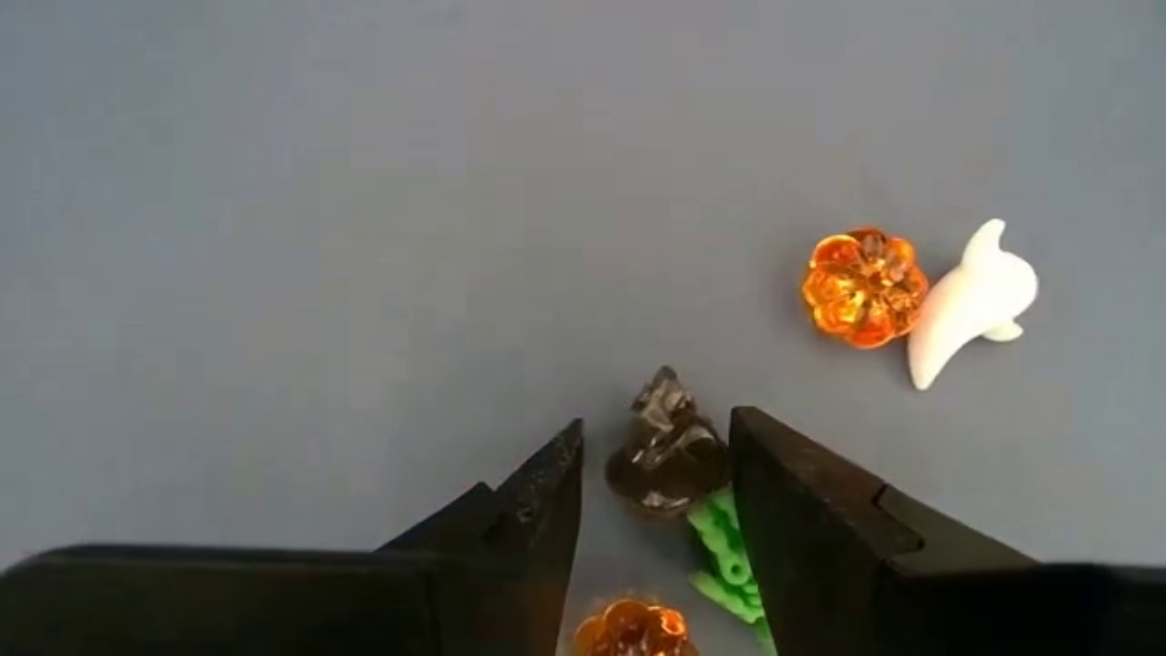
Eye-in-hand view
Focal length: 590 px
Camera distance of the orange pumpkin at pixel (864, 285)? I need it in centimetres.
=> 11.5
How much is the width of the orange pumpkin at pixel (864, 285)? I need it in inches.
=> 0.9
